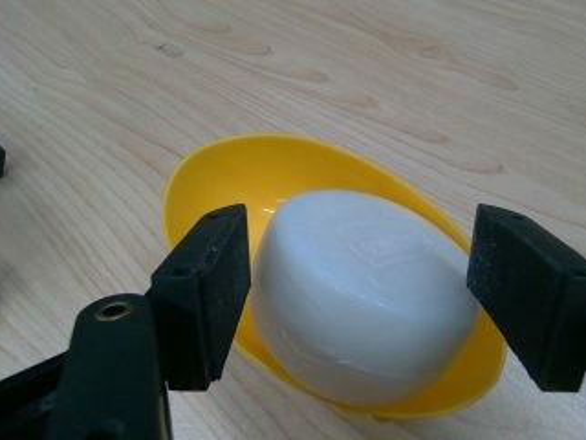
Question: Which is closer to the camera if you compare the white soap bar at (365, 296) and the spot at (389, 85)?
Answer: The white soap bar at (365, 296) is nearer the lens.

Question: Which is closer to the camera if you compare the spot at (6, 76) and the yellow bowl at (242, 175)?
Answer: The yellow bowl at (242, 175) is nearer the lens.

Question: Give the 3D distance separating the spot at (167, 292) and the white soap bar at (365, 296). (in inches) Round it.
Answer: My estimate is 2 in.

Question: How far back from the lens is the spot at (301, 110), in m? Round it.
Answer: I'd say 0.24 m.

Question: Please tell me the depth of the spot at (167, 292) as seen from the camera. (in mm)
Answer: The spot at (167, 292) sits about 72 mm away.

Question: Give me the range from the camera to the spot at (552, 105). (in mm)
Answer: 211 mm or so.

